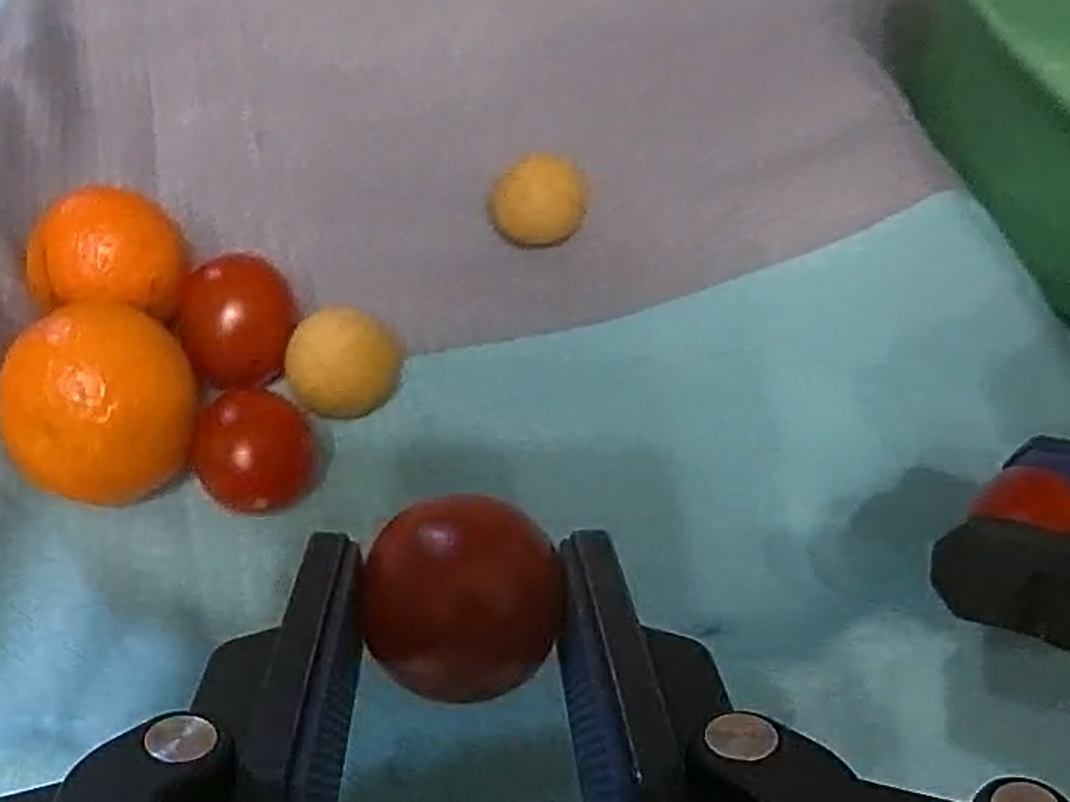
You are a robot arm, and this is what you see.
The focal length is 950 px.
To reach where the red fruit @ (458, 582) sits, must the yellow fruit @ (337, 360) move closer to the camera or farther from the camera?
closer
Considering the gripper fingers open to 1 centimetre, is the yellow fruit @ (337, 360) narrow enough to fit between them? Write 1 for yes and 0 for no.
0
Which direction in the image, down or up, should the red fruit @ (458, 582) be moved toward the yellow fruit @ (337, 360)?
up
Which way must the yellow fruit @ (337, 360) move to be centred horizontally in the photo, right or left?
right
